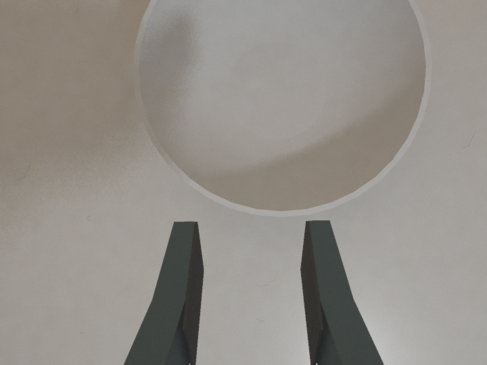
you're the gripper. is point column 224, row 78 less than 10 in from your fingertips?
Yep.
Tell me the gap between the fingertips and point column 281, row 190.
13.2 cm.
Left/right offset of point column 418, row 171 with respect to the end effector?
Right 10.6 cm.
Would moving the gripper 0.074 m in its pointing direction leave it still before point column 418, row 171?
Yep.
